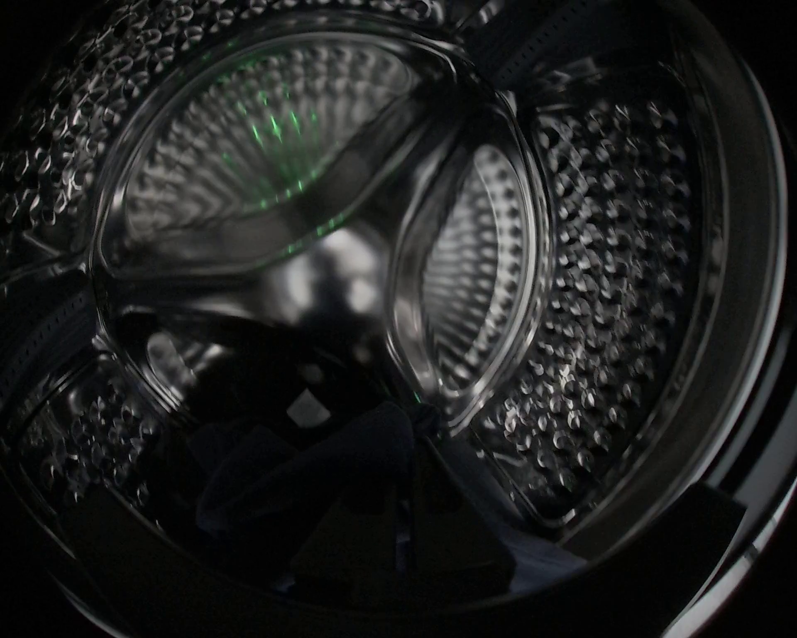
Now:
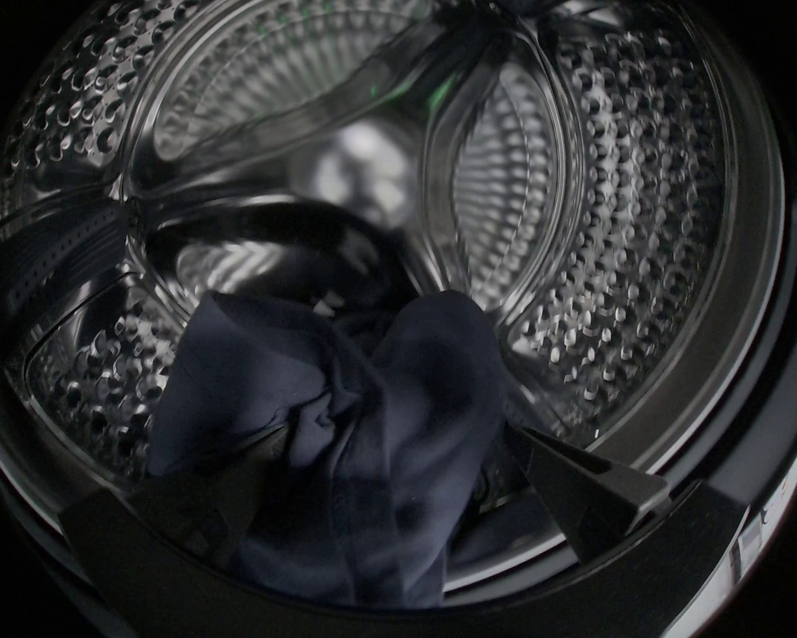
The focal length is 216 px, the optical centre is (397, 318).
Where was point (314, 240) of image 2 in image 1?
[281, 348]
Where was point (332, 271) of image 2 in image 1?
[301, 375]
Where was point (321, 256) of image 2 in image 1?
[289, 362]
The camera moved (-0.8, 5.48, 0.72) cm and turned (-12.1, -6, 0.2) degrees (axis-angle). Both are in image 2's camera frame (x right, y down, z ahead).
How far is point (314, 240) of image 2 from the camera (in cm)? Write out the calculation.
Same point in image 1: (281, 348)
Lens distortion: too large to triangulate
Depth ≈ 17.0 cm
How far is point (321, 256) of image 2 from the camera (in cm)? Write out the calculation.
Same point in image 1: (289, 362)
Lens distortion: too large to triangulate
Depth ≈ 18.1 cm
